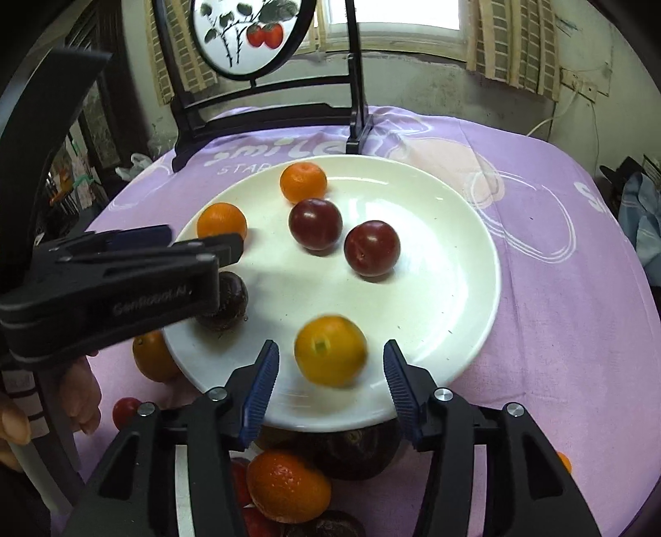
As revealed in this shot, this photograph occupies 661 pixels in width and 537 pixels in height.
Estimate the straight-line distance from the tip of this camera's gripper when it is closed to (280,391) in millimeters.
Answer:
42

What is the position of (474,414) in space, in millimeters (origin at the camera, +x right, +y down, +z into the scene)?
(49, 46, 69)

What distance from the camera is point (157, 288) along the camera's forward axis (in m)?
0.068

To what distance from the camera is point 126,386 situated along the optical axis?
0.488 ft

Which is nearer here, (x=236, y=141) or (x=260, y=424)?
(x=260, y=424)

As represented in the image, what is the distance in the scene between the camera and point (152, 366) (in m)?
0.133

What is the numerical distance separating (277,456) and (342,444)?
0.108 ft

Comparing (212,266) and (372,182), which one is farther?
(372,182)

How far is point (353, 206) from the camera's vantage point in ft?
0.771

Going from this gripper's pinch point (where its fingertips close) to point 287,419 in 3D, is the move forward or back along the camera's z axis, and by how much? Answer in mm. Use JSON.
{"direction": "back", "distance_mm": 25}

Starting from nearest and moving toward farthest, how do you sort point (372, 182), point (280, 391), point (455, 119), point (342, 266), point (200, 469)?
point (200, 469), point (280, 391), point (342, 266), point (372, 182), point (455, 119)

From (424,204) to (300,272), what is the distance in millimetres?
128

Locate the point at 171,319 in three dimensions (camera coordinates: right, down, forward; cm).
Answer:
(-5.4, 1.3, 7.3)

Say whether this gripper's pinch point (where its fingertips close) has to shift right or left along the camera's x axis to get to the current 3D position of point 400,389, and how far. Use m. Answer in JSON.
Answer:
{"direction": "right", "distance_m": 0.025}

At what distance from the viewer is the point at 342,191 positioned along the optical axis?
0.807 feet

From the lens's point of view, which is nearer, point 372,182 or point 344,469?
point 344,469

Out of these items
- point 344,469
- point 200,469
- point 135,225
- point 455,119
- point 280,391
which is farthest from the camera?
point 455,119

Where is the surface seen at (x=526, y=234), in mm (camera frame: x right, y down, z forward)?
(191, -46, 193)

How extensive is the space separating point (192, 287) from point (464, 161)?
0.328 metres

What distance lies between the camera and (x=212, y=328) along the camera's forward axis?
0.504 feet

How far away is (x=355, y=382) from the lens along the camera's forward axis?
13.7 centimetres

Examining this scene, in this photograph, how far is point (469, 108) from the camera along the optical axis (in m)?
0.685

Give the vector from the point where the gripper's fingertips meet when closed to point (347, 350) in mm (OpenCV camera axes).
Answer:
(7, -3, -9)

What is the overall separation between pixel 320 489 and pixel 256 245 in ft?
0.633

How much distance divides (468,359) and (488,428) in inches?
2.07

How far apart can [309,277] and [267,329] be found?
0.050 m

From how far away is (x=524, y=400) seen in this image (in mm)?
118
